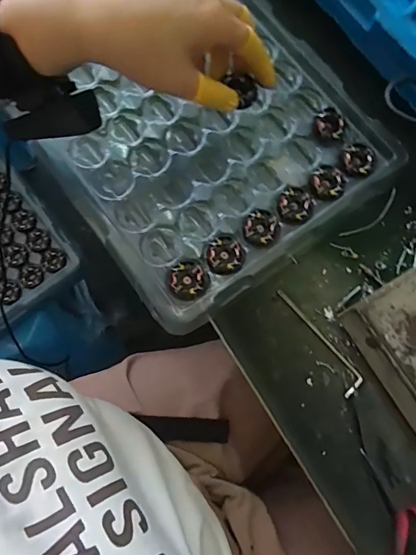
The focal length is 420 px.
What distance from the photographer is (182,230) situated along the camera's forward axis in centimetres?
37.6

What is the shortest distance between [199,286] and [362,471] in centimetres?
19.4

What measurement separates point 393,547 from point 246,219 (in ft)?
0.917

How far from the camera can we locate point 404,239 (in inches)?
15.39

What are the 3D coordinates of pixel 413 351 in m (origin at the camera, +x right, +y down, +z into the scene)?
(0.152, 0.054, 0.314)

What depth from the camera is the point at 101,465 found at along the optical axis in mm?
261

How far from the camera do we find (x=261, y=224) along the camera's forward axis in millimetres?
372

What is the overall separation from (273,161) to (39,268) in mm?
393

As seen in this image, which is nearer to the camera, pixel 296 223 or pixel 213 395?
pixel 296 223

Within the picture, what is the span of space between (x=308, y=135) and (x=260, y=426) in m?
0.333

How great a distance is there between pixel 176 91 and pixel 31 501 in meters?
0.267

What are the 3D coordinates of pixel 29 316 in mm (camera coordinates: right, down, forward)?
(-260, 56, 618)

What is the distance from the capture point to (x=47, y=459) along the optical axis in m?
0.245

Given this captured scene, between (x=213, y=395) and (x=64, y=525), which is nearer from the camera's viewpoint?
(x=64, y=525)

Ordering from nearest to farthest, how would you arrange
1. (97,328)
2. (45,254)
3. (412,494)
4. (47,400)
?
(47,400), (412,494), (45,254), (97,328)

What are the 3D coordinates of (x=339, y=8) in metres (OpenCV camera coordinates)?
(0.118, -0.243, 0.375)

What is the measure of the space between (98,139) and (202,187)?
109mm

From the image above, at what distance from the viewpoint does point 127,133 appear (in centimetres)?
39.5

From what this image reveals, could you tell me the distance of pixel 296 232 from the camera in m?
0.363

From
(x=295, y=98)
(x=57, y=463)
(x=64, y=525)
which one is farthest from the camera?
(x=295, y=98)

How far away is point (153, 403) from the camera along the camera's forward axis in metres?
0.489

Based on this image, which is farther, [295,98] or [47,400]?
[295,98]

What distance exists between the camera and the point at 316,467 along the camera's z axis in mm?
338
